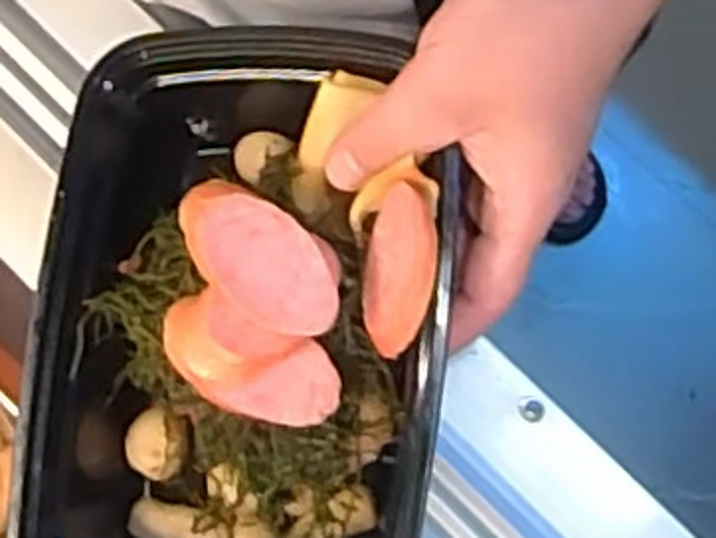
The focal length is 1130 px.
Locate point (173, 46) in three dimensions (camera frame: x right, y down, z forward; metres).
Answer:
(-0.068, -0.082, 0.412)

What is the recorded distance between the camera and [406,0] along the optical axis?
452mm

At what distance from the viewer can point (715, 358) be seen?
148.1 cm

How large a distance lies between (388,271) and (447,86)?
0.222 feet

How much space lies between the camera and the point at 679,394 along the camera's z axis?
1464mm

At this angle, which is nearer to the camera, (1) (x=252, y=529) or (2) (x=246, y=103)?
(1) (x=252, y=529)

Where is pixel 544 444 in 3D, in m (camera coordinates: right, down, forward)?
(0.078, 0.073, 0.473)

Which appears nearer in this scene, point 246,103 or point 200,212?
point 200,212

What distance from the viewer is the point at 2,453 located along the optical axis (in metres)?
0.61

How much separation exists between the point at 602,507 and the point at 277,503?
14.7cm

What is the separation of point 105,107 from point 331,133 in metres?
0.08

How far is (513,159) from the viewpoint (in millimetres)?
384

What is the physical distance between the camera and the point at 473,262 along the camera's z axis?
16.01 inches

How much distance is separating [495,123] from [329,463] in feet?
0.43

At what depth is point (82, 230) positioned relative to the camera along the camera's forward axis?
40.9 centimetres

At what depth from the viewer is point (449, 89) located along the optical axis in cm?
38.0

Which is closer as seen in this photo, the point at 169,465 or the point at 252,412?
the point at 252,412

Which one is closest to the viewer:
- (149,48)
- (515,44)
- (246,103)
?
(515,44)

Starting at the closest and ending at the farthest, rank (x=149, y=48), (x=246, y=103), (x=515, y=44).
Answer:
1. (x=515, y=44)
2. (x=149, y=48)
3. (x=246, y=103)

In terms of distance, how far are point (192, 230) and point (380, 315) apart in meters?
0.07

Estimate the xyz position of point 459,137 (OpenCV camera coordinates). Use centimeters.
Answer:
(3.5, -4.5, 38.6)

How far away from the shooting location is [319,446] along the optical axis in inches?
15.57

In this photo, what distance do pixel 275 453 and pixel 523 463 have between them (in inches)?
4.87
